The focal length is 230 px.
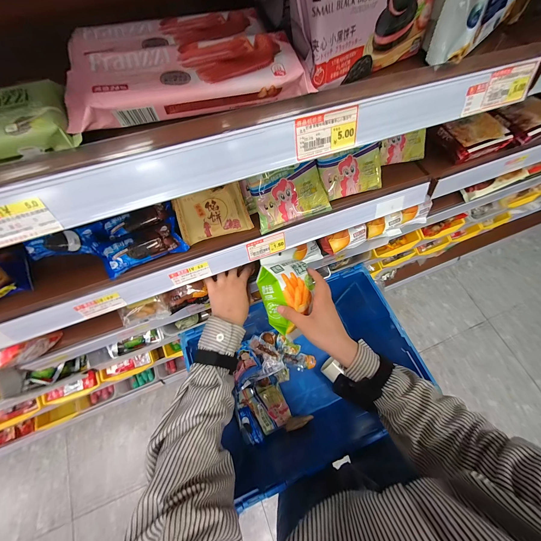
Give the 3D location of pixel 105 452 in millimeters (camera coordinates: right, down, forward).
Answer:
(-760, 840, 1080)

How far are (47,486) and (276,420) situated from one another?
1123 mm

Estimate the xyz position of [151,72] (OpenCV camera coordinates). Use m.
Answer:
(-0.098, -0.163, 0.193)

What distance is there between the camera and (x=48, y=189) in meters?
0.192

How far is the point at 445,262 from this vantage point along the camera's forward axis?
1421 millimetres

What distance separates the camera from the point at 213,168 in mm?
260

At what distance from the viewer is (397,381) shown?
1.187 ft

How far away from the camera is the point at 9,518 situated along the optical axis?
3.276ft

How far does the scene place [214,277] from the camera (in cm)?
45.9

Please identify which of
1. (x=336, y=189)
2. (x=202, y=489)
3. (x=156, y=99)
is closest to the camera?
(x=156, y=99)

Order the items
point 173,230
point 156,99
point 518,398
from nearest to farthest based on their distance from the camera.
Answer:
point 156,99
point 173,230
point 518,398

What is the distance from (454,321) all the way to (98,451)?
201.0 centimetres

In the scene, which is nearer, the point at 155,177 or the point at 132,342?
the point at 155,177

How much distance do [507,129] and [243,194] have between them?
0.546 metres

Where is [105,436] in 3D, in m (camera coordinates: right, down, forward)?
(-0.778, 0.782, 1.105)

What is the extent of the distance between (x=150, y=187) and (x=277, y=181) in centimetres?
20.1

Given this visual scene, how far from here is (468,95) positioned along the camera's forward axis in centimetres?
27.3

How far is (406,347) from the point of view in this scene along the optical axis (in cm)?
66.3

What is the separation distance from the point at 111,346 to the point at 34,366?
0.465ft

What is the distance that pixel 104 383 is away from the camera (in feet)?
2.557

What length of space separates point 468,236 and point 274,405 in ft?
3.524

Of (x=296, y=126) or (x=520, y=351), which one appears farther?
(x=520, y=351)

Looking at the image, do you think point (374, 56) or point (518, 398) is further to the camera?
point (518, 398)
